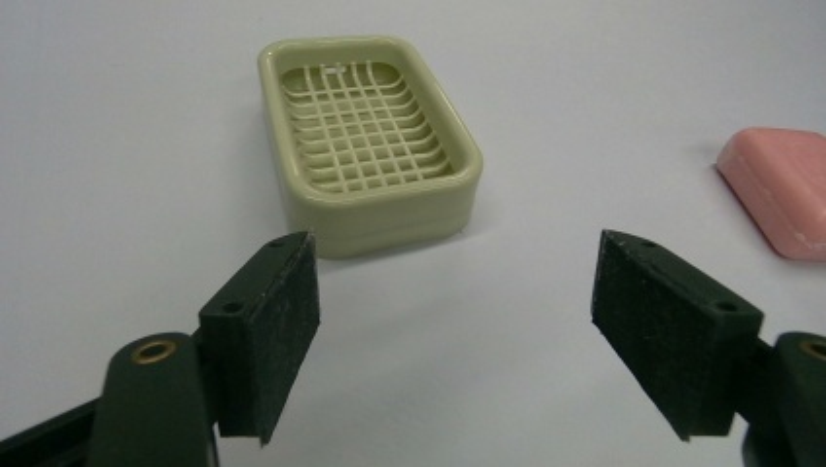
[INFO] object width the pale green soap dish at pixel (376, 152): 83 mm.
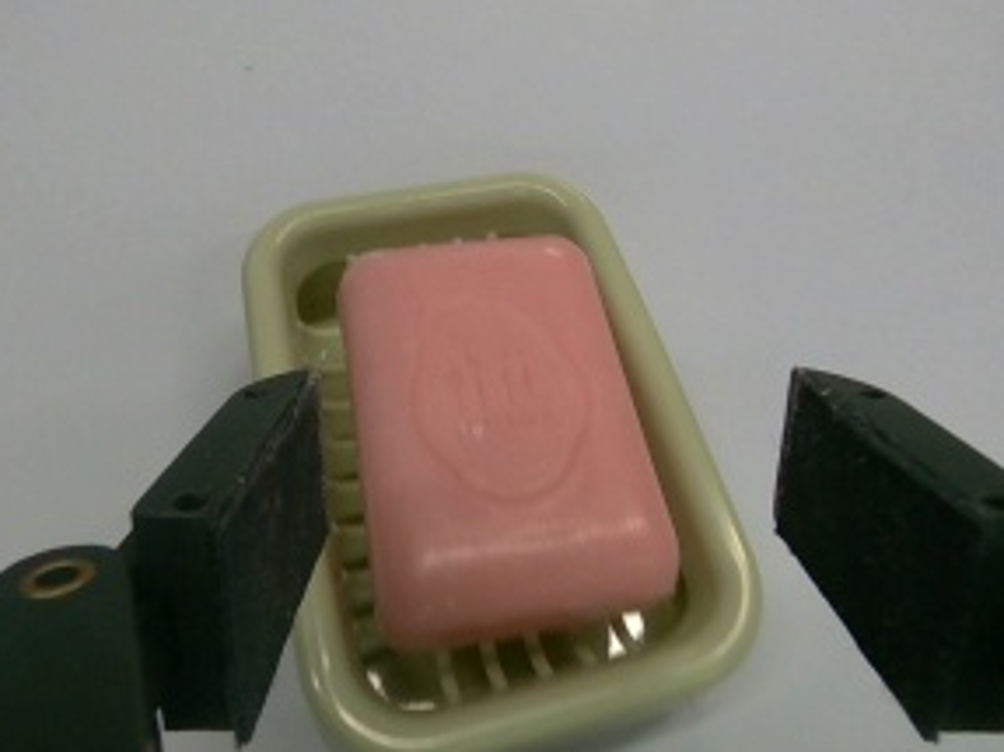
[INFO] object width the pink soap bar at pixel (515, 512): 50 mm.
